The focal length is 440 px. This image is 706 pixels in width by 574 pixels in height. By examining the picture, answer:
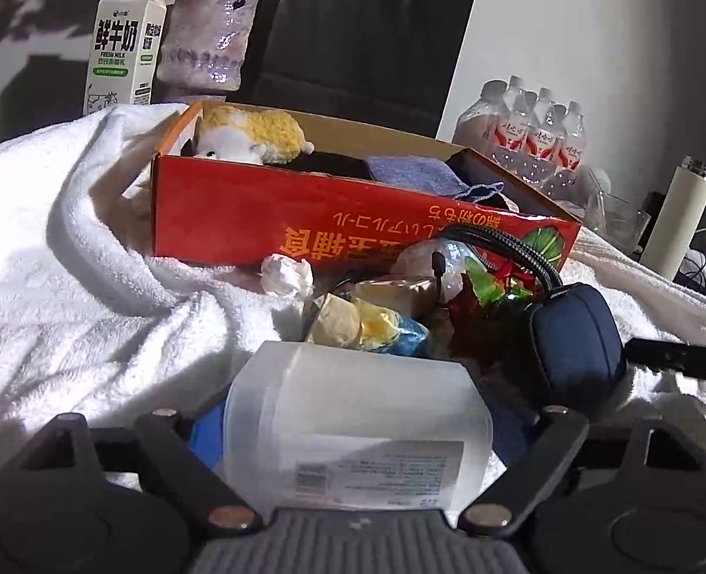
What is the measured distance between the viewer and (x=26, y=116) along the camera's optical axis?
57.1 centimetres

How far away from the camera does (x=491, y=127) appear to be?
2.152 feet

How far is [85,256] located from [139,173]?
11.9 centimetres

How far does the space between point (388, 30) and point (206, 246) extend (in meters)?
0.415

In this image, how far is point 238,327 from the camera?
0.194m

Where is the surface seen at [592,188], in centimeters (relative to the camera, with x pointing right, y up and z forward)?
(42.5, 17.5, 68.6)

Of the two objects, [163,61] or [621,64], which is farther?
[621,64]

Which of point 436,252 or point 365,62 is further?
point 365,62

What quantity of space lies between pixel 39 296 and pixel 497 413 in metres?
0.238

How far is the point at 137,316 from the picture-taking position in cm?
18.7

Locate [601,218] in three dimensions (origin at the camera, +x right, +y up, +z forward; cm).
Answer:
(31.3, 8.6, 48.6)

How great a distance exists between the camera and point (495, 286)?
216 millimetres

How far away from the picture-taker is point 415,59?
0.521 meters

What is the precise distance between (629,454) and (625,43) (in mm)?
861

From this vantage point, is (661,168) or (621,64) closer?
(621,64)

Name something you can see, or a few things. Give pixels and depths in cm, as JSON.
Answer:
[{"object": "yellow-and-white plush toy", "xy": [249, 136], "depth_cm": 36.6}, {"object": "translucent plastic container", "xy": [360, 416], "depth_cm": 11.1}, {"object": "milk carton", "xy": [124, 52], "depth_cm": 41.9}, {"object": "blue cloth", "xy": [412, 172], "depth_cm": 45.8}]

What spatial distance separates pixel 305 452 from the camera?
0.349ft

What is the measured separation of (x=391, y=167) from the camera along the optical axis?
0.458m
